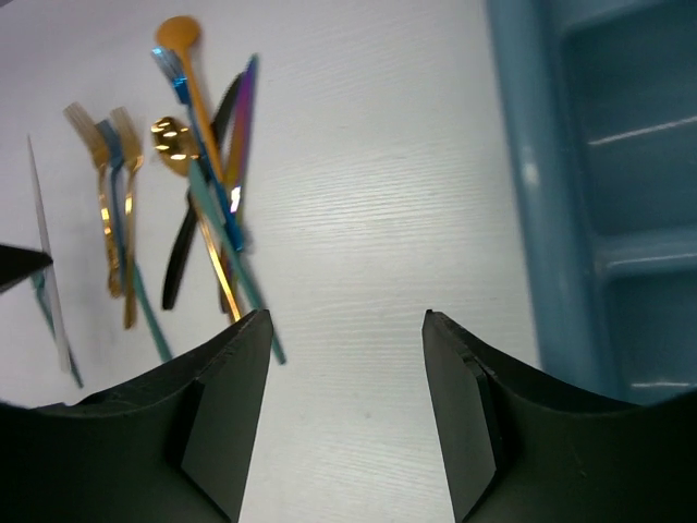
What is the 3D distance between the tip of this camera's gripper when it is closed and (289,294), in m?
0.184

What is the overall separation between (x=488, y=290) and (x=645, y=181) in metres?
0.100

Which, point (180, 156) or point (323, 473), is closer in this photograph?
point (323, 473)

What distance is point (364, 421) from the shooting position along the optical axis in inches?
11.57

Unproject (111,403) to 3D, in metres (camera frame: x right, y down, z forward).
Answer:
(-0.037, 0.023, 0.068)

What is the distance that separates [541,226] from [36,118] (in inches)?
22.94

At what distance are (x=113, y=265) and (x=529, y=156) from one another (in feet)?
1.297

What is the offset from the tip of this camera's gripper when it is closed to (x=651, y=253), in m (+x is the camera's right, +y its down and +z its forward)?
(0.132, -0.024, 0.033)

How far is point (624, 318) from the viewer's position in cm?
21.2

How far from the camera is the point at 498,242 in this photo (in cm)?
26.3

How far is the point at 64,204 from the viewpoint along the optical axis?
0.469 metres

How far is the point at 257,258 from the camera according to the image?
344 mm

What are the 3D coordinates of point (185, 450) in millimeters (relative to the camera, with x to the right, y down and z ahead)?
(-28, 33, 74)

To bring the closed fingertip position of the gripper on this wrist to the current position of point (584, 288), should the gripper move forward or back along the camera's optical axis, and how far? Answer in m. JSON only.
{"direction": "forward", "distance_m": 0.019}

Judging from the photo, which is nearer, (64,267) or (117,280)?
(117,280)

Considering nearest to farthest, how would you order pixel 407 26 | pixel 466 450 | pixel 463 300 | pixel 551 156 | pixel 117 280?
pixel 466 450 < pixel 551 156 < pixel 463 300 < pixel 407 26 < pixel 117 280

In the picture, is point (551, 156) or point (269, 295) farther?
point (269, 295)

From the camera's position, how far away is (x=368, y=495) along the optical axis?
28.9 centimetres

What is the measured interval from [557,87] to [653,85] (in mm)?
72

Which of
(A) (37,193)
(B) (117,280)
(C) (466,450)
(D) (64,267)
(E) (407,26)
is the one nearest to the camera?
(C) (466,450)

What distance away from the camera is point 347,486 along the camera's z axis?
0.296 meters

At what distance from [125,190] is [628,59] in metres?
0.419

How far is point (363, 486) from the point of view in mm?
291

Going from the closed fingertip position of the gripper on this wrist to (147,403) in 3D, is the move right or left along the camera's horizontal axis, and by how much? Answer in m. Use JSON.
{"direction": "left", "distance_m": 0.032}

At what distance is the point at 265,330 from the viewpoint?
5.52 inches

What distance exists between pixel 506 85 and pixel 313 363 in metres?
0.222

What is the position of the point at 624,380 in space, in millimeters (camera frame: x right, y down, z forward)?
(144, 62, 219)
